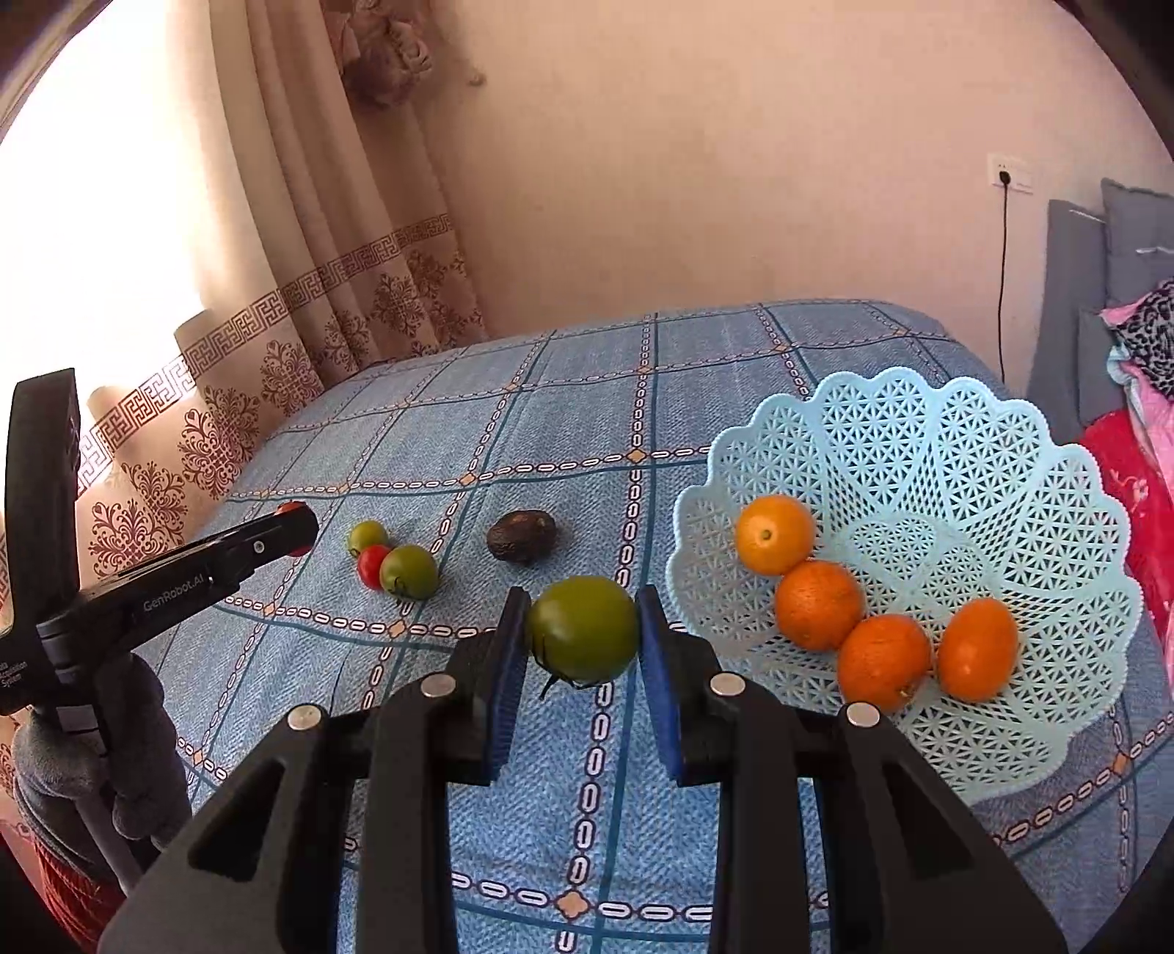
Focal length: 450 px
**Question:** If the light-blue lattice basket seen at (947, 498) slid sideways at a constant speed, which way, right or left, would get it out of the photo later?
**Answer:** Left.

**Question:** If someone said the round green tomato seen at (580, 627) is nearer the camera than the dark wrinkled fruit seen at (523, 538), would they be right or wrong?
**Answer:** Right.

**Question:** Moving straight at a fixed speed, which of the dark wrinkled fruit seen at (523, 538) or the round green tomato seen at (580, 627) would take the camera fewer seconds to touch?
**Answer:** The round green tomato.

